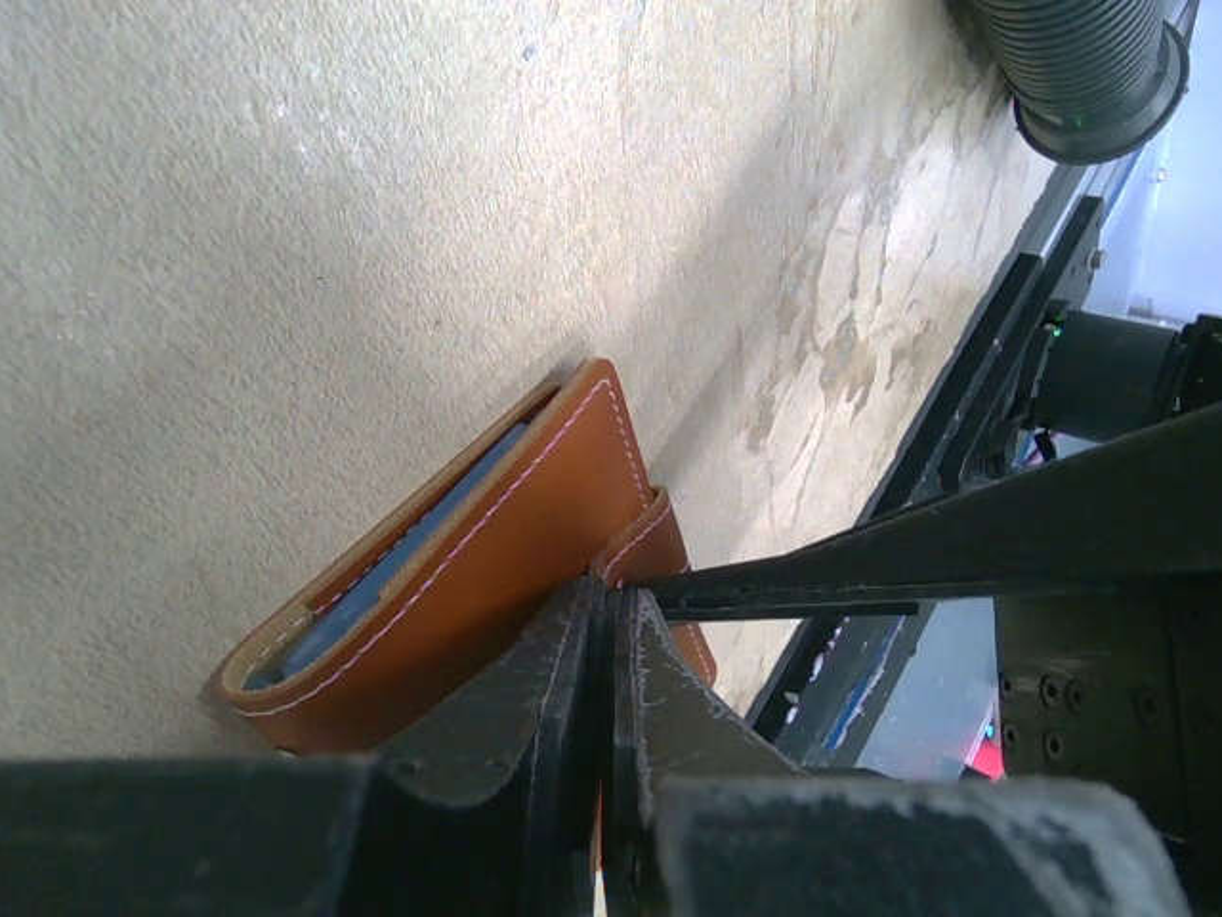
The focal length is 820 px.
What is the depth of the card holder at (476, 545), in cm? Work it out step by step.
Actual size ≈ 7.9 cm
Opposite edges: (222, 700), (642, 459)
Size in the image = sqrt((642 - 222)^2 + (700 - 459)^2) = 484 px
Distance from the camera = focal length * actual size / size in the image = 820 * 7.9 / 484 = 13.4 cm
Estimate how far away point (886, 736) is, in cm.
44.4
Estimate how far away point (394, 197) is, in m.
0.110
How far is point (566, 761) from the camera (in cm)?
8.8
